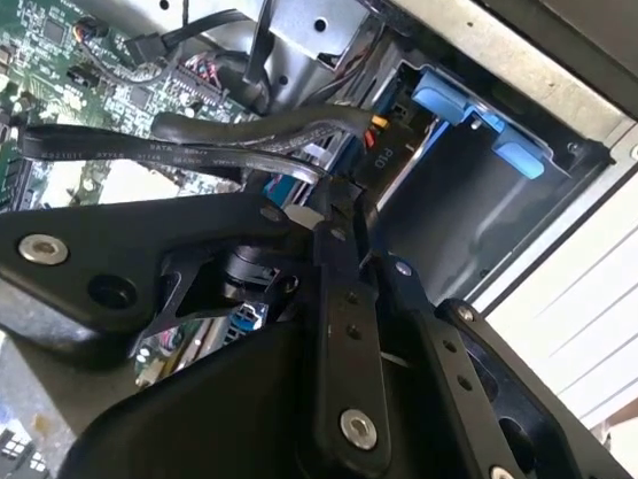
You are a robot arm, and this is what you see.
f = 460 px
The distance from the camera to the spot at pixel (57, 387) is 66 millimetres.
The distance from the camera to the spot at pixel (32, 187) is 321 millimetres.
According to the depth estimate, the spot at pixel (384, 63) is 163 millimetres from the camera.
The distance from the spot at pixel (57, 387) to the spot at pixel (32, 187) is 310 millimetres.
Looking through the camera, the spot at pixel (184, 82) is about 272 millimetres away.
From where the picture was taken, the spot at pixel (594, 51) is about 113 millimetres away.
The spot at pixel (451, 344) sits 92 millimetres from the camera.
